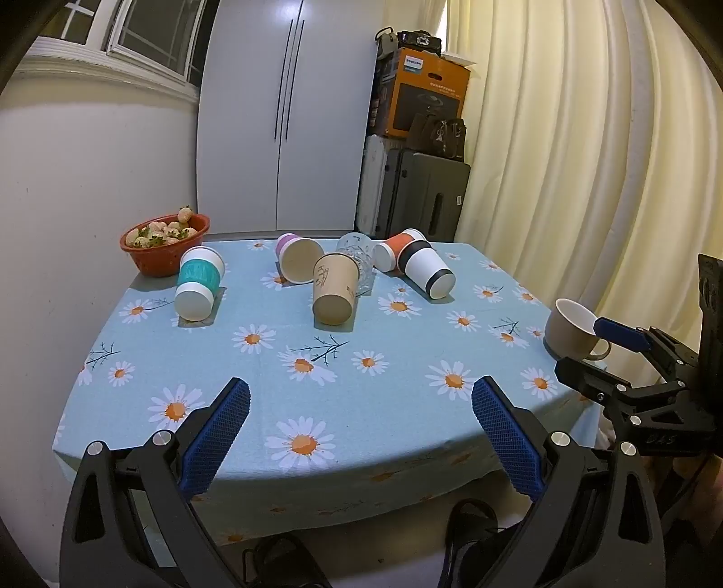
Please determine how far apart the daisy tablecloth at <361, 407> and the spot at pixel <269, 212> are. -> The daisy tablecloth at <361, 407> and the spot at pixel <269, 212> sit about 159.3 cm from each other.
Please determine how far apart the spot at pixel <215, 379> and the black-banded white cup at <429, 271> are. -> The spot at pixel <215, 379> and the black-banded white cup at <429, 271> sit about 34.9 cm from each other.
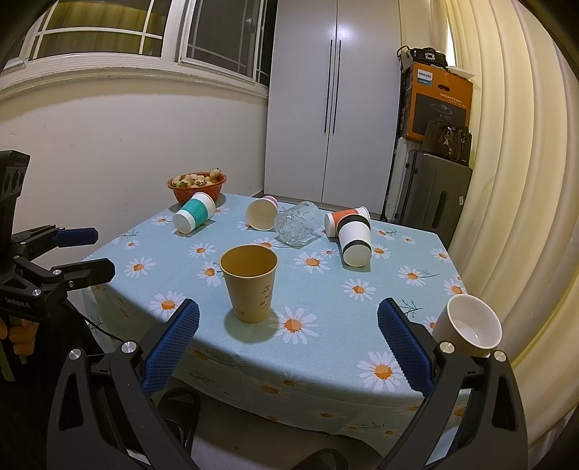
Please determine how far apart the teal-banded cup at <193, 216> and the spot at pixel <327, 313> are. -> The teal-banded cup at <193, 216> and the spot at pixel <327, 313> sit about 35.1 cm from each other.
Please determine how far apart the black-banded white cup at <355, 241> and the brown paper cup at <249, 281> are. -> The black-banded white cup at <355, 241> and the brown paper cup at <249, 281> sit about 22.8 cm from each other.
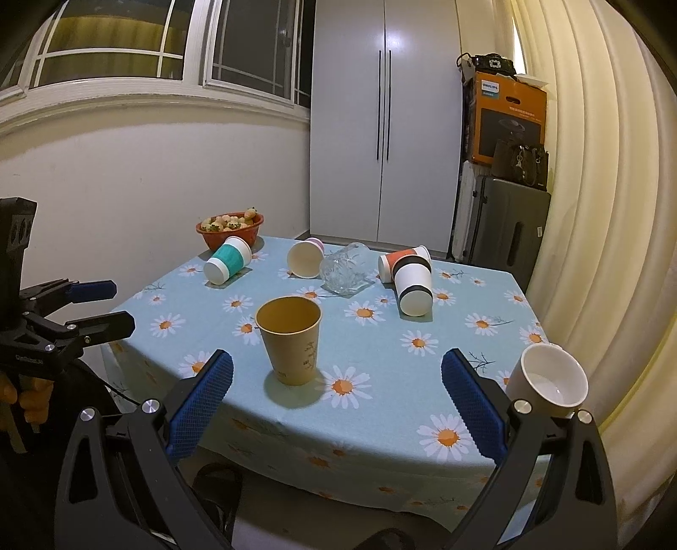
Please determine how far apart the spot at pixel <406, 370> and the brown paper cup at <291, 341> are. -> The spot at pixel <406, 370> and the brown paper cup at <291, 341> sit about 15.8 cm from each other.
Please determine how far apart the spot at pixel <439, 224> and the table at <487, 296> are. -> The spot at pixel <439, 224> and the table at <487, 296> sit about 129.4 cm from each other.
